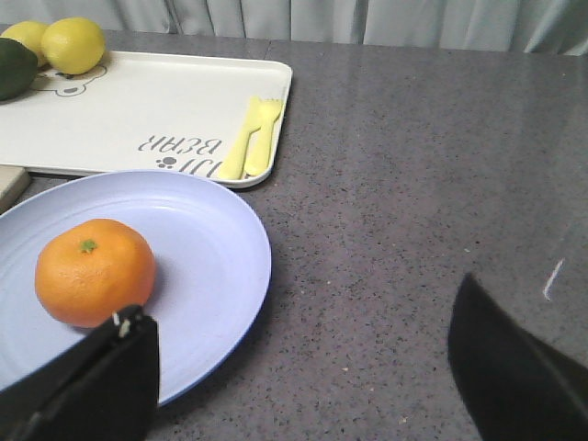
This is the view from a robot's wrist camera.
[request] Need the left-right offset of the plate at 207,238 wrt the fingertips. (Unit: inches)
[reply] left by 2.9 in
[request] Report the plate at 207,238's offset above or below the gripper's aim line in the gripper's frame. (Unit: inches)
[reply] down by 3.3 in
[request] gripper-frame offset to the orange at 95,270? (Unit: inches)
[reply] left by 5.0 in, down by 2.5 in, forward by 6.0 in
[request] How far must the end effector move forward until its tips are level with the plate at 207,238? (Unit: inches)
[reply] 9.7 in
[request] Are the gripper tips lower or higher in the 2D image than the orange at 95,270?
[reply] lower
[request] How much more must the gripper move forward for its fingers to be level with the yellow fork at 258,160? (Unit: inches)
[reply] 13.7 in
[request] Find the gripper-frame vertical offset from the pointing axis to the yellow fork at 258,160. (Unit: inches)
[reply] down by 1.7 in
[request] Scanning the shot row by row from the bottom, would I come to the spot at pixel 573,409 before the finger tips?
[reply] yes
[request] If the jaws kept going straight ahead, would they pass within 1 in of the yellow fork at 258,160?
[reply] no
